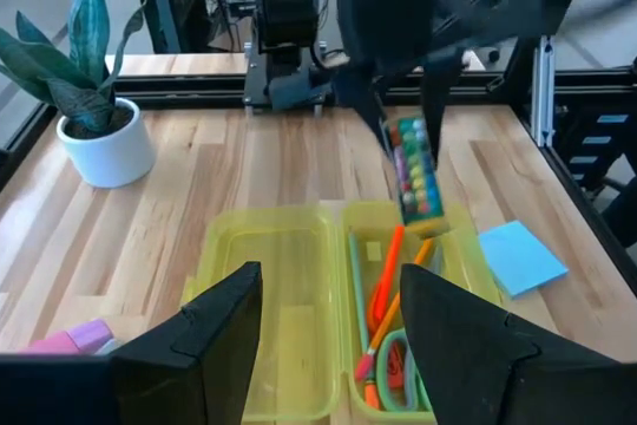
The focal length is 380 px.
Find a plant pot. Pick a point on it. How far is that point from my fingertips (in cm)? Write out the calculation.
Where the fingertips would meet: pixel (338, 282), depth ≈ 11.0 cm
Plant pot: pixel (113, 158), depth ≈ 46.2 cm
Ahead = object depth - fingertip depth = 46.2 - 11.0 = 35.2 cm
Right of the fingertips ≈ -24.1 cm
Down from the fingertips ≈ -8.9 cm
Distance = √(ahead² + right² + down²) = √(35.2² + (-24.1)² + (-8.9)²) = 43.6 cm
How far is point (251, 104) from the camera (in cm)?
57.7
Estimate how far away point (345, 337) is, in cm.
35.3
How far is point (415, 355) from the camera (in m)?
0.095
